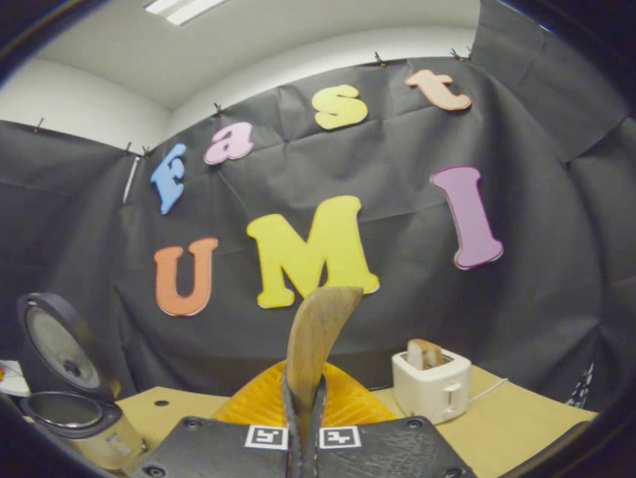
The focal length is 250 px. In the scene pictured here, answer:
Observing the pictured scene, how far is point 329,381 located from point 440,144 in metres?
0.79

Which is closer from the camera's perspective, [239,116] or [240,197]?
[240,197]

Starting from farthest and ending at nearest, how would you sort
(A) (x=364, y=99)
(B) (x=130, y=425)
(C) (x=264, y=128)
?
1. (C) (x=264, y=128)
2. (A) (x=364, y=99)
3. (B) (x=130, y=425)

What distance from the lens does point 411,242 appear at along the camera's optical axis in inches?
24.25

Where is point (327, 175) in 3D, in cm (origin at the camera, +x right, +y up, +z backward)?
(3.1, 22.4, -75.6)

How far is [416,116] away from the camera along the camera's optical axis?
0.72 meters

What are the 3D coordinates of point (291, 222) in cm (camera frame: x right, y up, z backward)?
(-7.8, 5.8, -74.1)

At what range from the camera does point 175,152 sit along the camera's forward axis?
106.7cm

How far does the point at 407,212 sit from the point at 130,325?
3.835 feet

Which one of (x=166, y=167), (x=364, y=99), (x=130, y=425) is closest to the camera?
(x=130, y=425)

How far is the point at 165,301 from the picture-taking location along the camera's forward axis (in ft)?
2.58

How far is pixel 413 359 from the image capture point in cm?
49.7

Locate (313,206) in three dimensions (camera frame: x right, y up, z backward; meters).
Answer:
(-0.012, 0.108, -0.731)

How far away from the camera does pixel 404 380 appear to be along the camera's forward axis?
0.46 meters

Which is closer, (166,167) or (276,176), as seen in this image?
(276,176)

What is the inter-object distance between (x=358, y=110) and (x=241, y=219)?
610 millimetres

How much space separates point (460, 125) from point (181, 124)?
2.40 metres

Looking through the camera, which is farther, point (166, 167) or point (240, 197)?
point (166, 167)

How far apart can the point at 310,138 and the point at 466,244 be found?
63.2cm

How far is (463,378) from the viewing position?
0.34 metres

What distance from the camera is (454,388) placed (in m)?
0.34

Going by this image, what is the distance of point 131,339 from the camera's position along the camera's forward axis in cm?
78.0

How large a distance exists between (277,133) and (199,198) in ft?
1.37
